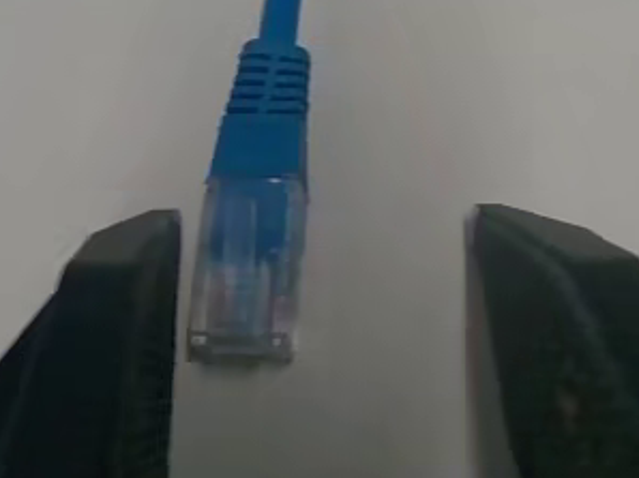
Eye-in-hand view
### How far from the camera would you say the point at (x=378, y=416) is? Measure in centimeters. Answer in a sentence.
The distance between the lens and the point at (x=378, y=416) is 9.5 centimeters.

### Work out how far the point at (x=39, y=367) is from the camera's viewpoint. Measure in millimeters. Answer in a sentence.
Seen from the camera, the point at (x=39, y=367) lies at a depth of 70 millimeters.

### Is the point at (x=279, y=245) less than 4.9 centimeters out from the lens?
No.

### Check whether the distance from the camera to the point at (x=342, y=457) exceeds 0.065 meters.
Yes.

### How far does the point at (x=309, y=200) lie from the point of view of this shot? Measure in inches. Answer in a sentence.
The point at (x=309, y=200) has a depth from the camera of 4.2 inches.

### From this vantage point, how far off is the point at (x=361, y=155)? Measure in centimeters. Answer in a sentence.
The point at (x=361, y=155) has a depth from the camera of 11.0 centimeters.

